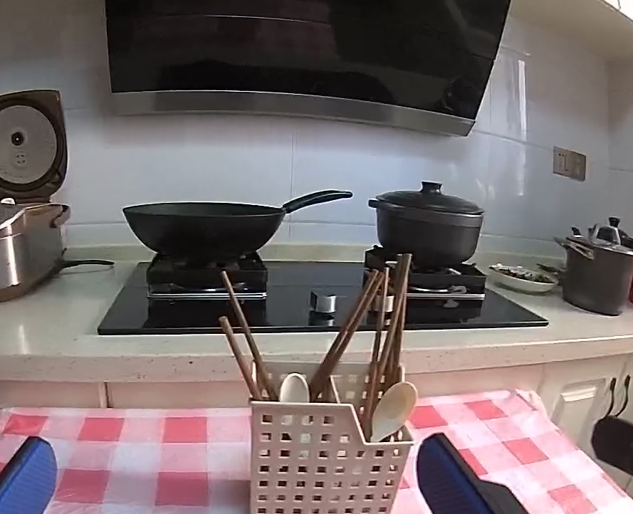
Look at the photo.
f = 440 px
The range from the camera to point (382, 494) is 372 mm.
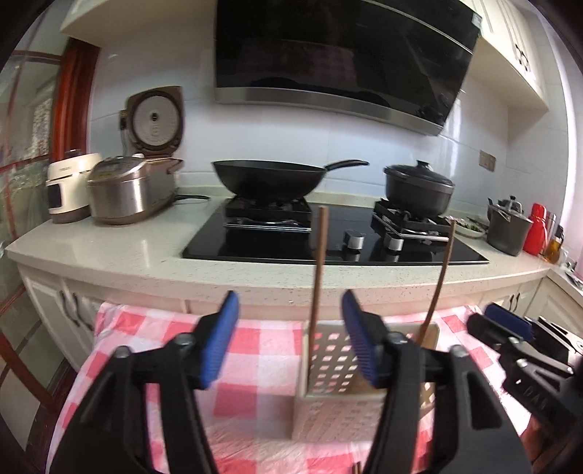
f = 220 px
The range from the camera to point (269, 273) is 370 mm.
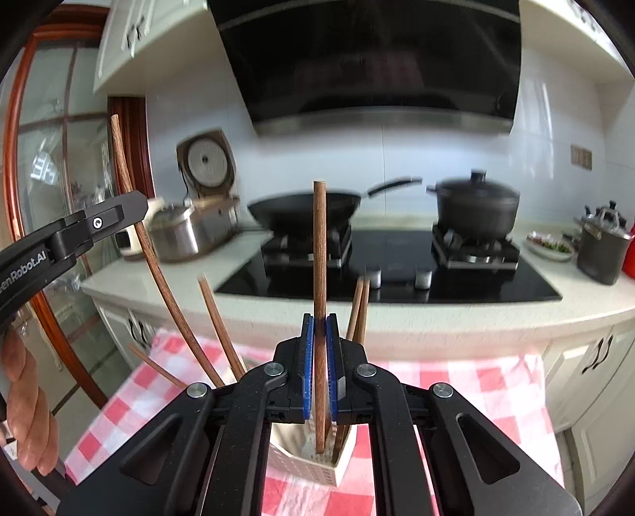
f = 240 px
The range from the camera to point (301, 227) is 577 mm.
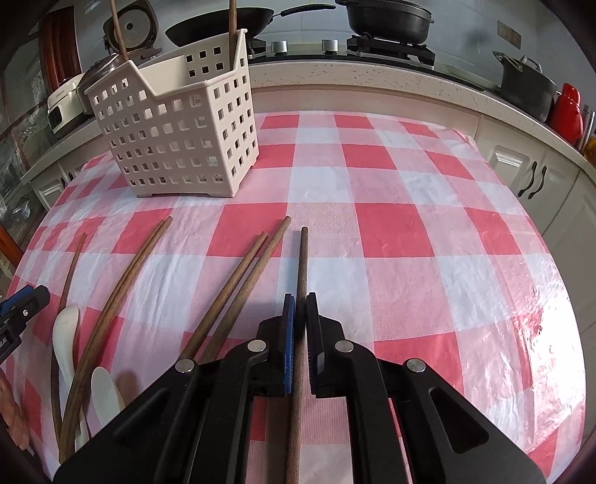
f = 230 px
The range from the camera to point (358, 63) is 264 mm.
